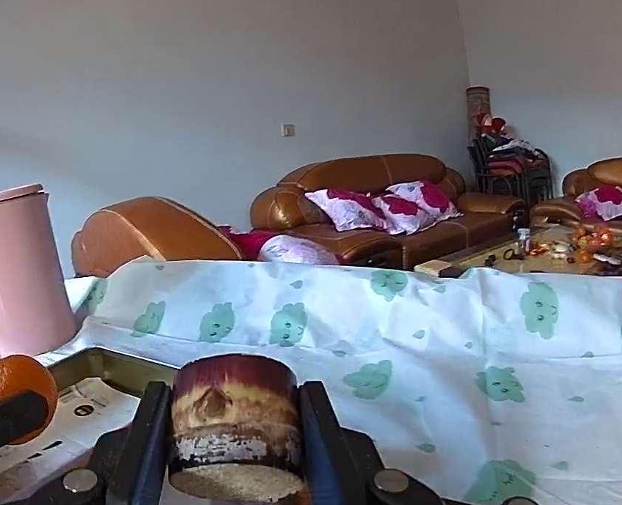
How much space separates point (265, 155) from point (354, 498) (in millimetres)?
3103

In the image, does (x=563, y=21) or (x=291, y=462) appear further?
(x=563, y=21)

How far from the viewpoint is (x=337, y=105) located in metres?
3.44

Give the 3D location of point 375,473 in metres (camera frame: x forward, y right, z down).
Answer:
(0.078, 0.014, 0.042)

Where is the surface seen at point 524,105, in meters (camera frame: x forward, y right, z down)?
(4.145, 2.263, -1.522)

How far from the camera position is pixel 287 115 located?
3.16 metres

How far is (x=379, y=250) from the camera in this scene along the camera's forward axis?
2479 mm

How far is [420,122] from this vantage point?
159.99 inches

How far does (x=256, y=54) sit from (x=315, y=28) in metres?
0.63

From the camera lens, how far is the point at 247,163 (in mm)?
2989

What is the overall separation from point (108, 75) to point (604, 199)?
142.27 inches

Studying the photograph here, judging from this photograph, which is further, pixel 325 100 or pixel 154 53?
pixel 325 100

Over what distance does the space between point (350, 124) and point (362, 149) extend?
0.23 meters

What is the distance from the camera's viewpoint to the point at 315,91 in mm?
3297

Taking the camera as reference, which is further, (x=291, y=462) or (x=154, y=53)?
(x=154, y=53)

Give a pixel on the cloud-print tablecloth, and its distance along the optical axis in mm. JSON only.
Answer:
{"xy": [483, 434], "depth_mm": 294}

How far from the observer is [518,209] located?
11.542ft

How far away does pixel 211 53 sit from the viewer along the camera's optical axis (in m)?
2.74
